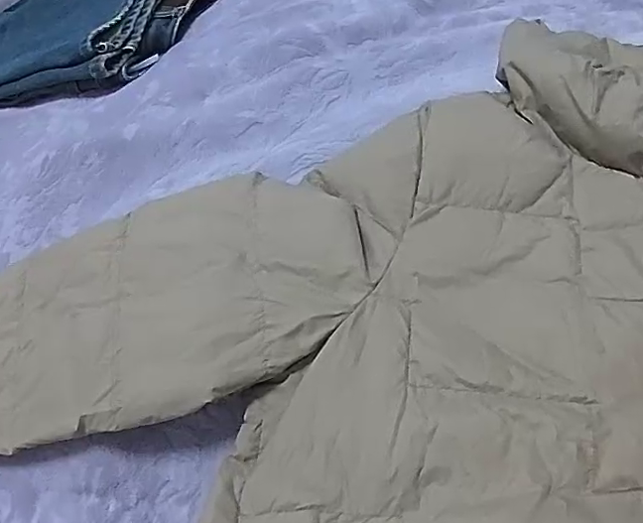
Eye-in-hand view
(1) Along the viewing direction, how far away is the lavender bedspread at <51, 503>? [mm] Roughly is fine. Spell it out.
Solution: Three hundred fifty-two millimetres
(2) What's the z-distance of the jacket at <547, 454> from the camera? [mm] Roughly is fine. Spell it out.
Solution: Two hundred seventy-five millimetres
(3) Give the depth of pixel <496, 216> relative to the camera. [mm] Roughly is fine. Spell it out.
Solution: Three hundred seventy-three millimetres
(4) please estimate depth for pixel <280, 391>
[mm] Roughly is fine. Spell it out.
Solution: Three hundred forty-two millimetres
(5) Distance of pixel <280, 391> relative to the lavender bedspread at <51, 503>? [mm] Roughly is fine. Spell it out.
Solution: One hundred seventy-seven millimetres
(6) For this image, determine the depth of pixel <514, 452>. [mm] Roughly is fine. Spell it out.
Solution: Two hundred eighty millimetres
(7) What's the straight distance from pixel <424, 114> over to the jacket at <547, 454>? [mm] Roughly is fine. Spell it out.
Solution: Two hundred forty-seven millimetres
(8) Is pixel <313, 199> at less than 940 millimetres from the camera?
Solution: Yep
